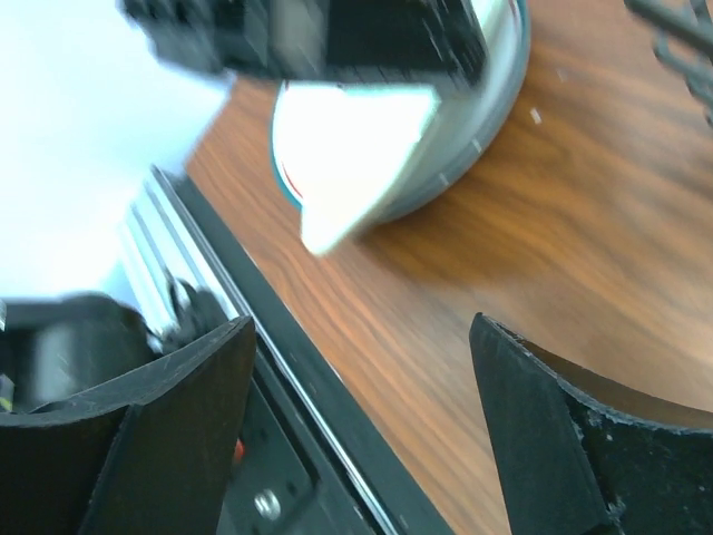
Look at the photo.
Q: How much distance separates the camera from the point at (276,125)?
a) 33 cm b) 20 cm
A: a)
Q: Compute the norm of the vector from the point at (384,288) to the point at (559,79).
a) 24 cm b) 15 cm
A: b)
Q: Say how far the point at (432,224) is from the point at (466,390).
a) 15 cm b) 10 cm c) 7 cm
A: b)
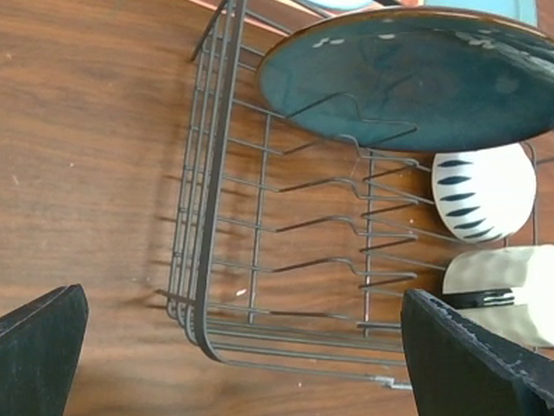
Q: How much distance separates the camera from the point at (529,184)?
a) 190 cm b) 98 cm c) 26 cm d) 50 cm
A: d)
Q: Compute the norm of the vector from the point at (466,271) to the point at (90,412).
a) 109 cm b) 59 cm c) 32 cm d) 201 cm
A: c)
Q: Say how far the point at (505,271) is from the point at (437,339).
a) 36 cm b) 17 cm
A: a)
